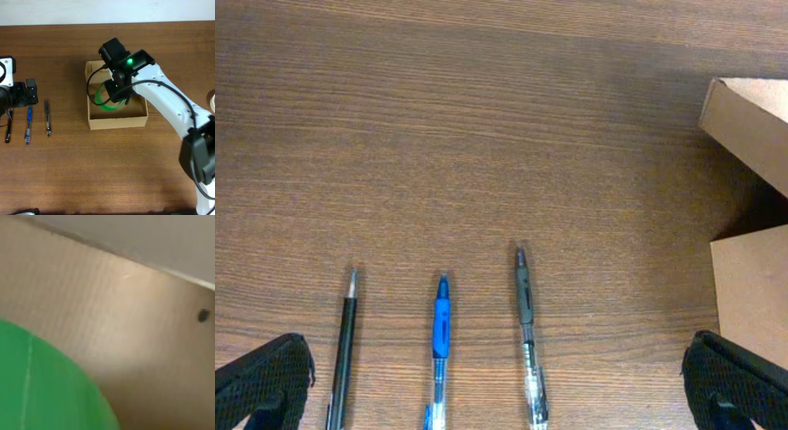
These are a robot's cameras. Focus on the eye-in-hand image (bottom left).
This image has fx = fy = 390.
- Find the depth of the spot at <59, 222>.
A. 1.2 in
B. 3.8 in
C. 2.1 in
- B
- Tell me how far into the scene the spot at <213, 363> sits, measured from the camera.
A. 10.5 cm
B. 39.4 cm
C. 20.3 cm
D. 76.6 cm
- C
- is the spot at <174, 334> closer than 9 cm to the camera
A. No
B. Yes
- A
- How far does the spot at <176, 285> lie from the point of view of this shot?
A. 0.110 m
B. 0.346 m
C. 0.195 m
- C
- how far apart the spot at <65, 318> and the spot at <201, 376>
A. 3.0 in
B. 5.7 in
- A
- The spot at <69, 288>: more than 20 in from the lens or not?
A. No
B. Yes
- A
